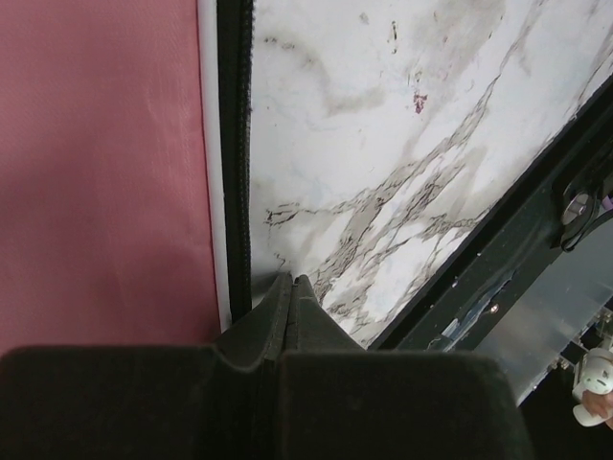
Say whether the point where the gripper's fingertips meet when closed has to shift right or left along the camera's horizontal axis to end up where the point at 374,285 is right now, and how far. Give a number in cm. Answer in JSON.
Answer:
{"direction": "right", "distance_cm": 4.0}

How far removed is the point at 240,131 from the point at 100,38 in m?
0.039

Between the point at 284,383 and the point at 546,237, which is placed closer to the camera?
the point at 284,383

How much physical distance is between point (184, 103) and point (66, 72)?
26 millimetres

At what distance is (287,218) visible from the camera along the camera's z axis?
0.136 metres

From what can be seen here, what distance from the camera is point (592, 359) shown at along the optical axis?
60.8 centimetres

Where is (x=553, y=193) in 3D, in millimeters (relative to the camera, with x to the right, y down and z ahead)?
(172, -29, 262)

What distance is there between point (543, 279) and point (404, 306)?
0.209 meters

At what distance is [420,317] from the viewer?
0.251 metres

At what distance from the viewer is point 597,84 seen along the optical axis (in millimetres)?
219

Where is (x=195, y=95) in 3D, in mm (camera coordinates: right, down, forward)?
(-29, -36, 96)

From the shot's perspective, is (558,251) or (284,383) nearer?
(284,383)

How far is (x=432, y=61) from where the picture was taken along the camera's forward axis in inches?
5.37

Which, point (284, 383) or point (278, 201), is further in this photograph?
point (278, 201)

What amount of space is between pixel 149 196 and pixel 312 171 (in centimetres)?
5.5

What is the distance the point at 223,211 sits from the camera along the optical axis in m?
0.118

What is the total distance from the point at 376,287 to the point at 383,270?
0.010 metres

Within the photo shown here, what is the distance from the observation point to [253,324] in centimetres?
9.4

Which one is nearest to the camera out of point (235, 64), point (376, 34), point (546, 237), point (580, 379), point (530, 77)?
point (235, 64)

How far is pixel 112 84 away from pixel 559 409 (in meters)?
0.865

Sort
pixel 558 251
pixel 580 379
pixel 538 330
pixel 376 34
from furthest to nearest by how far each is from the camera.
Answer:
1. pixel 580 379
2. pixel 538 330
3. pixel 558 251
4. pixel 376 34

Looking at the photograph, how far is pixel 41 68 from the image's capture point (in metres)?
0.076

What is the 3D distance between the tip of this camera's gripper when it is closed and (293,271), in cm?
0.5

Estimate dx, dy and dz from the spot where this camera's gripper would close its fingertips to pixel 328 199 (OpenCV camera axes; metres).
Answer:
(0.014, -0.032, -0.007)

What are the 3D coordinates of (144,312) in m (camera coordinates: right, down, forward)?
(-0.055, 0.026, 0.124)

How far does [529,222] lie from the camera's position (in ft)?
0.877

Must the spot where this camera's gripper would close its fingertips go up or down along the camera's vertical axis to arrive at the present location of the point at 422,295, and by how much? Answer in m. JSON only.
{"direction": "down", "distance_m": 0.020}
